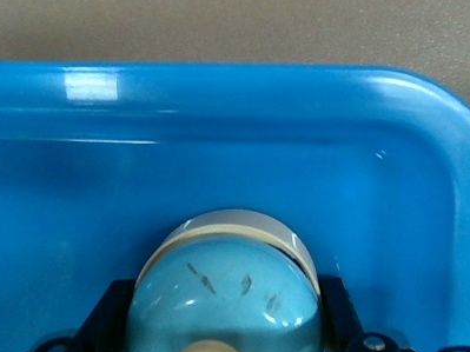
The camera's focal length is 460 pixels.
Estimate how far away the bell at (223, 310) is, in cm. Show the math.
Real size ≈ 5.4 cm
Endpoints: (128, 310), (320, 310)
Size in the image = 320 − 128 = 192 px
Distance from the camera = focal length × real size ÷ size in the image = 460 × 5.4 ÷ 192 = 12.9 cm
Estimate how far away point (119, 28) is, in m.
0.153
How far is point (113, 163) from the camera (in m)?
0.154
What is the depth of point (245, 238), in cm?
13.1
